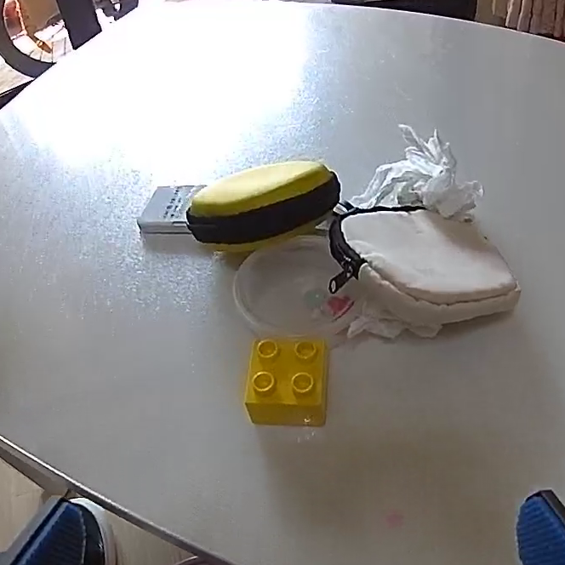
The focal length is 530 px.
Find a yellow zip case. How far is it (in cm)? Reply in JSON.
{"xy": [264, 203], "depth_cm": 23.0}
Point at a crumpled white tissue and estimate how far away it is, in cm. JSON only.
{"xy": [419, 171], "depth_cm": 26.7}
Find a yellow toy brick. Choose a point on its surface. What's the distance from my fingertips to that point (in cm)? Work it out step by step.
Where the fingertips would meet: pixel (301, 498), depth ≈ 12.9 cm
Yellow toy brick: pixel (288, 382), depth ≈ 21.4 cm
Forward = object depth - fingertip depth = 21.4 - 12.9 = 8.5 cm
Right of the fingertips ≈ -0.5 cm
Down from the fingertips ≈ -2.5 cm
Distance = √(forward² + right² + down²) = √(8.5² + (-0.5)² + (-2.5)²) = 8.9 cm
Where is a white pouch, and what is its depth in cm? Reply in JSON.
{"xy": [426, 275], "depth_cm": 21.3}
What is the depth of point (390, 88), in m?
0.371
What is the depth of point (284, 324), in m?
0.251
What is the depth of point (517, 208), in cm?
28.4
